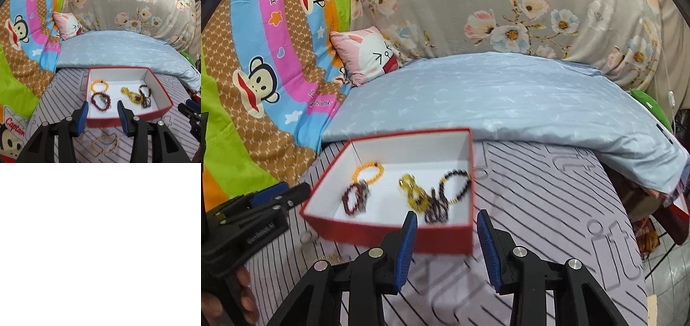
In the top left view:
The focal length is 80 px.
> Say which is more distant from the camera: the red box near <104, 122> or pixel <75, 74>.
Pixel <75, 74>
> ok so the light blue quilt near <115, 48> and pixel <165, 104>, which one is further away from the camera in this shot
The light blue quilt near <115, 48>
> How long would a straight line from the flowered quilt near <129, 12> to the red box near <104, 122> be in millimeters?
About 1106 millimetres
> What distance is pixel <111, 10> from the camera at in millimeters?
About 713 millimetres
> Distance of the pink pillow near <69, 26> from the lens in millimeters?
About 674 millimetres
